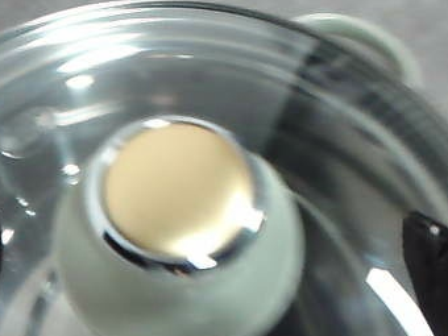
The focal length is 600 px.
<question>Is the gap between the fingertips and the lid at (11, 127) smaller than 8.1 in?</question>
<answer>Yes</answer>
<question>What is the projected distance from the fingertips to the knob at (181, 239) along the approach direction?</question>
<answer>About 0.7 in</answer>
